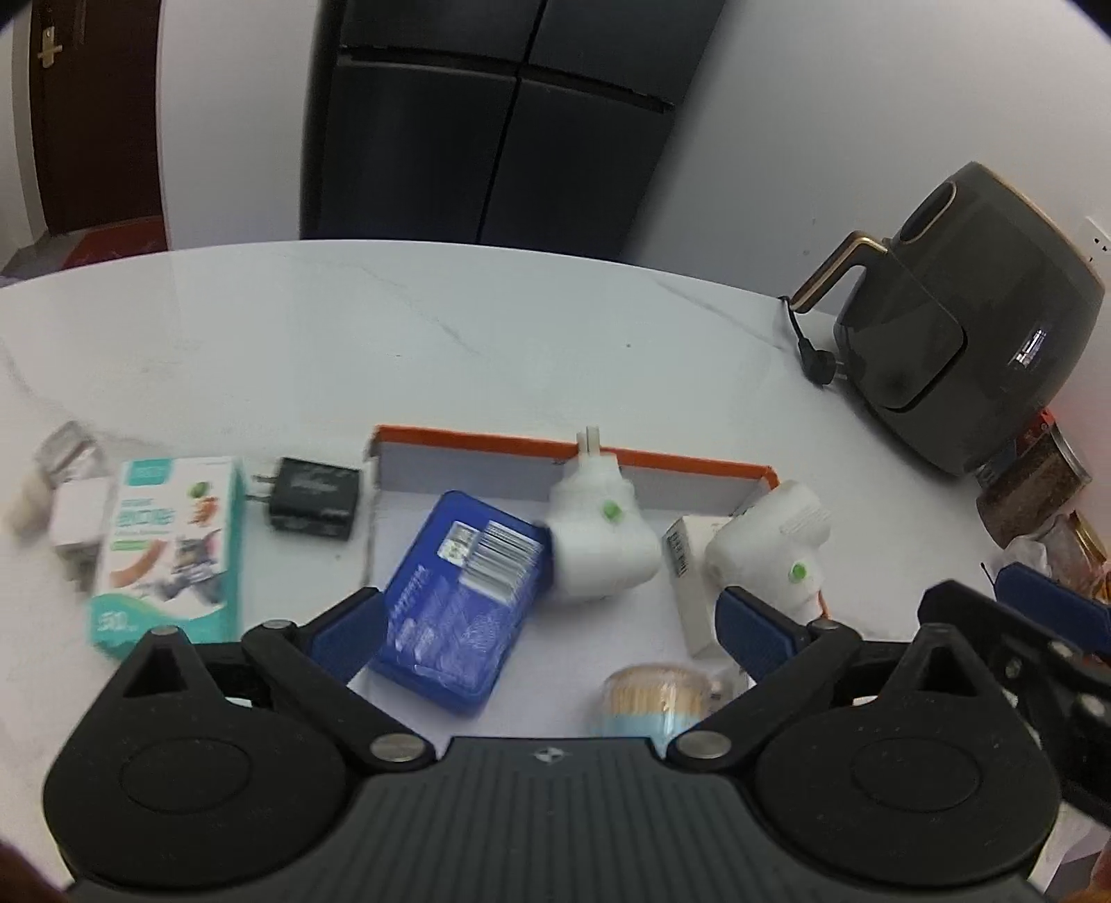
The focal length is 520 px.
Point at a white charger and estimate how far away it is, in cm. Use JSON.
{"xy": [603, 547], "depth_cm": 23.7}
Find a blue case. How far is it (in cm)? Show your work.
Location: (460, 594)
Opposite edges: (398, 568), (519, 631)
Size in the image = √((519 - 398)² + (631 - 568)²) = 136 px
True size ≈ 5.7 cm
Depth = focal length × true size / size in the image = 520 × 5.7 / 136 = 21.8 cm
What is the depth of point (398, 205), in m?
1.075
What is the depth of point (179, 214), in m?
0.848
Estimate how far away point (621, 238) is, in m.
1.320
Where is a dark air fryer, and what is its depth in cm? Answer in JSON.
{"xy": [966, 321], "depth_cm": 34.8}
